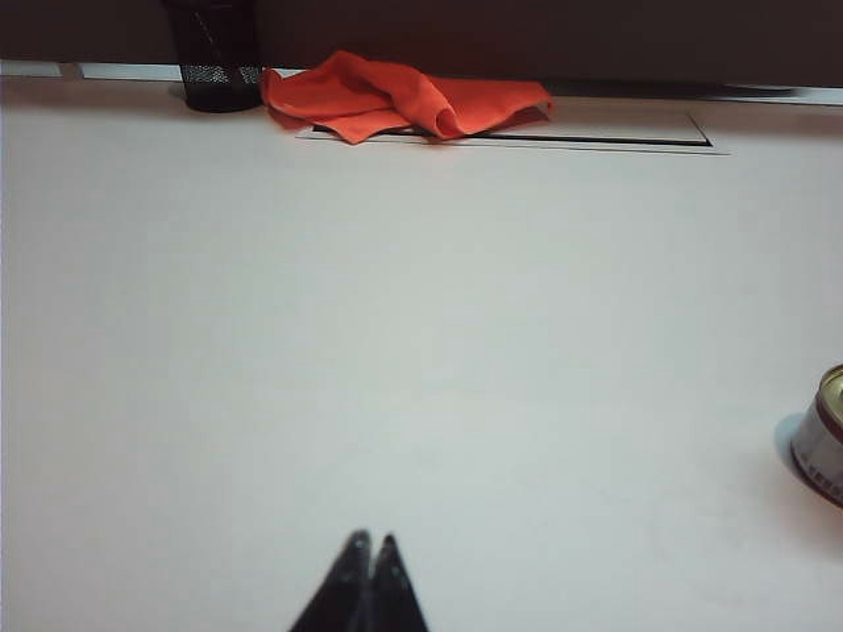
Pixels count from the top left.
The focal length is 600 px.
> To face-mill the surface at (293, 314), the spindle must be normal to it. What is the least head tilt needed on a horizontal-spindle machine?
90 deg
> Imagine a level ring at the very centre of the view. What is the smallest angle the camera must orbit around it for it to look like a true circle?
53 deg
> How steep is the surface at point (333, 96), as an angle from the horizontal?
5 deg
